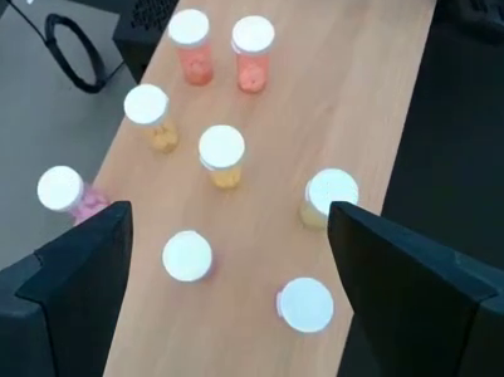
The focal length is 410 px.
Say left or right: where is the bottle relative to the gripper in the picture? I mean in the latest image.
Left
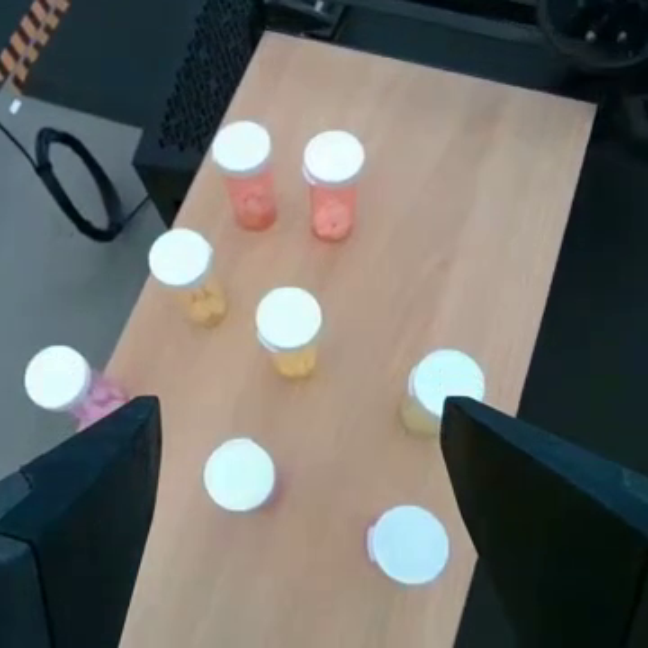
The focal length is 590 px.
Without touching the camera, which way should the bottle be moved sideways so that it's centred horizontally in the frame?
Right
